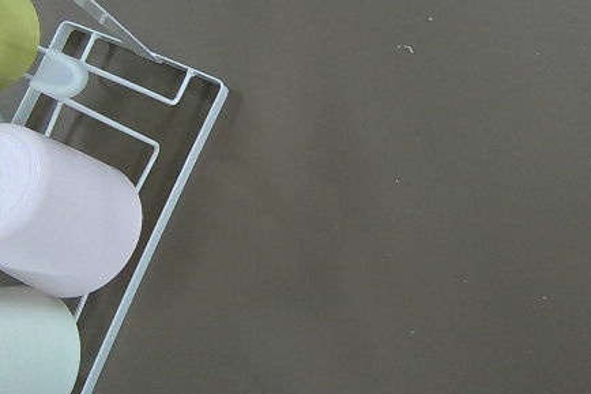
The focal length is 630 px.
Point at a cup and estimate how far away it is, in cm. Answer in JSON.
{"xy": [38, 209], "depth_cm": 27.6}
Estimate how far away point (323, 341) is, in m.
0.400
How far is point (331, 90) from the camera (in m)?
0.435
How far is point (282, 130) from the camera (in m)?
0.433
